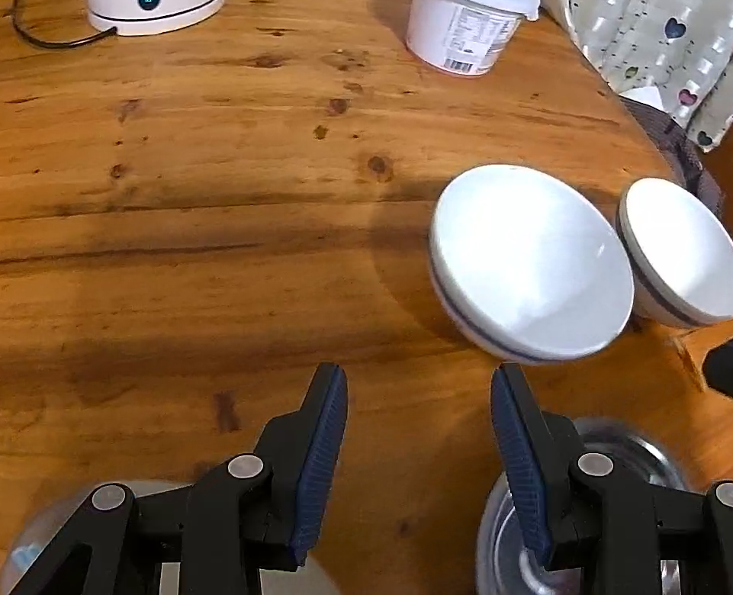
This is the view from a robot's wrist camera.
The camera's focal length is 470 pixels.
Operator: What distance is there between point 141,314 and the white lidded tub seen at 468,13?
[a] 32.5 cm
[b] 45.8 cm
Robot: a
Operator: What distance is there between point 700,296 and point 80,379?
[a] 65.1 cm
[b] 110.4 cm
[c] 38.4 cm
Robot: c
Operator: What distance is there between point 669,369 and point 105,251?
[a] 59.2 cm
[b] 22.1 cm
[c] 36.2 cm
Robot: c
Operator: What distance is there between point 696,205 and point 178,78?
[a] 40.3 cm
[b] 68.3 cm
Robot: a
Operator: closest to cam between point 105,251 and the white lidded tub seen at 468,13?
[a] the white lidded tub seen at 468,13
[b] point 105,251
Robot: b
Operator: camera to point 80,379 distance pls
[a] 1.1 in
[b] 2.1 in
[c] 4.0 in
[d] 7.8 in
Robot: d
